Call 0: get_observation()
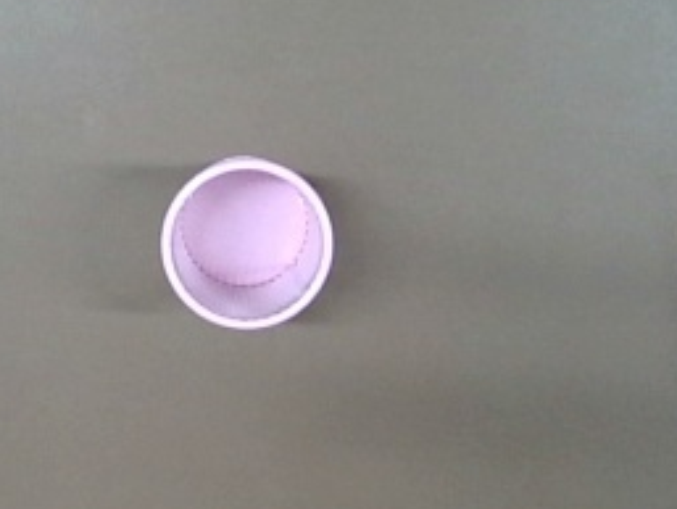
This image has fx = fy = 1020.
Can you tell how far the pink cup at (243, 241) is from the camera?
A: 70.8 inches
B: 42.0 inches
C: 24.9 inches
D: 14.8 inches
C
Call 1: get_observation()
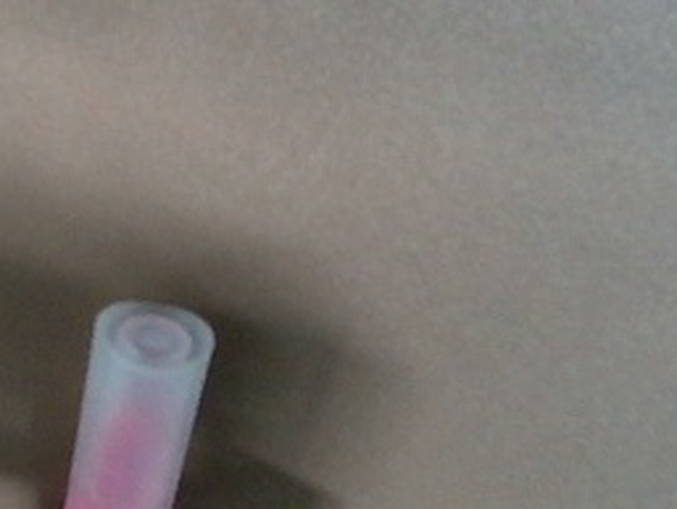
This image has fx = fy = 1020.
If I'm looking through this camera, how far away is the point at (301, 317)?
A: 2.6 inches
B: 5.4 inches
B
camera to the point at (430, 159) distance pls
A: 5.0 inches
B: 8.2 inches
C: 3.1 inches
A
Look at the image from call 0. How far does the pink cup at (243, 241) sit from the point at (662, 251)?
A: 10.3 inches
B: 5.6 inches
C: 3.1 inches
A
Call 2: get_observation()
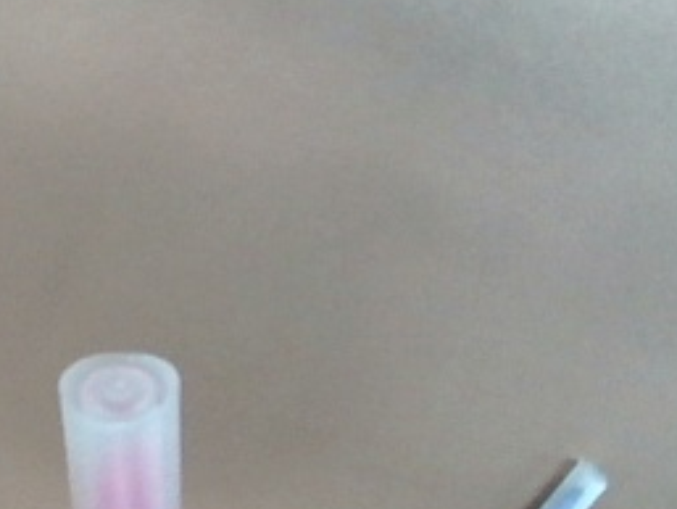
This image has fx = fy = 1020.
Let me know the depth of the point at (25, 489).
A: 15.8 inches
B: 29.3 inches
A
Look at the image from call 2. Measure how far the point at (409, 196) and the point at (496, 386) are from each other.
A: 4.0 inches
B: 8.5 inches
A
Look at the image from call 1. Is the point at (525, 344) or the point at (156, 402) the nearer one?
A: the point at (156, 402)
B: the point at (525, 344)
A
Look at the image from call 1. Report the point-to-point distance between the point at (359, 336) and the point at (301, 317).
0.3 inches
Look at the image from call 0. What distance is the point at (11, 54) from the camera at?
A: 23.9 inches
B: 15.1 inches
A
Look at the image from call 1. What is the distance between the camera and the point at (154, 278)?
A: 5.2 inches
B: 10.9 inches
A
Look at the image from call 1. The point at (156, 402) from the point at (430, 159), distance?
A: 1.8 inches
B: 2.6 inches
A
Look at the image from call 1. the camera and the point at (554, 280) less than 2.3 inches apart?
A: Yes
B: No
B
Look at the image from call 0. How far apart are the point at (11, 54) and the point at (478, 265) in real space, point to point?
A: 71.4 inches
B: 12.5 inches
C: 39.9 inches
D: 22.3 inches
B
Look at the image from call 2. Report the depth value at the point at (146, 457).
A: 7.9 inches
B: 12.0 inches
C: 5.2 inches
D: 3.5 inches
C
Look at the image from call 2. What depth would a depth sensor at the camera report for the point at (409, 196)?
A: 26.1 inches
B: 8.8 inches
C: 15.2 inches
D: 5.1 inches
C
